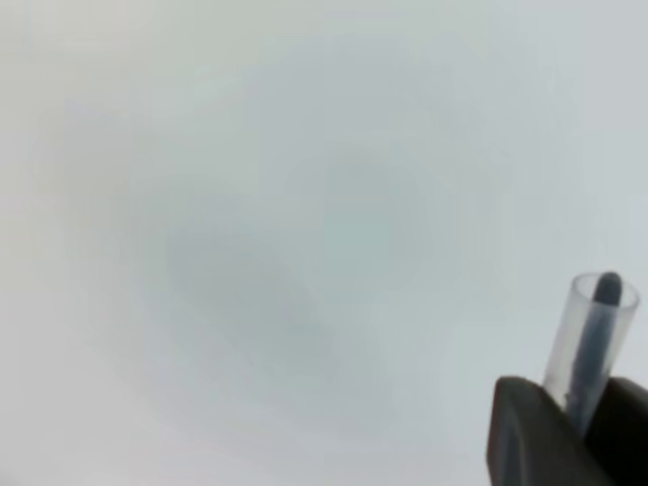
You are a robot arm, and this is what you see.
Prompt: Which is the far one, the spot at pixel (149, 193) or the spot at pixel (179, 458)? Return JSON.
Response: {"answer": "spot at pixel (179, 458)"}

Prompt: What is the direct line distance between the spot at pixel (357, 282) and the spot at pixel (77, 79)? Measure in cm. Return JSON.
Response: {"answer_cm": 19.1}

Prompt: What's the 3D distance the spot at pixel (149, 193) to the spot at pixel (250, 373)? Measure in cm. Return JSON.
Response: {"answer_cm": 12.7}

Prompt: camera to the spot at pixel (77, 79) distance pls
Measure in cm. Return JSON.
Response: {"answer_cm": 33.6}

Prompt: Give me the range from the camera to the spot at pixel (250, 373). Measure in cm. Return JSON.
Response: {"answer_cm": 38.9}

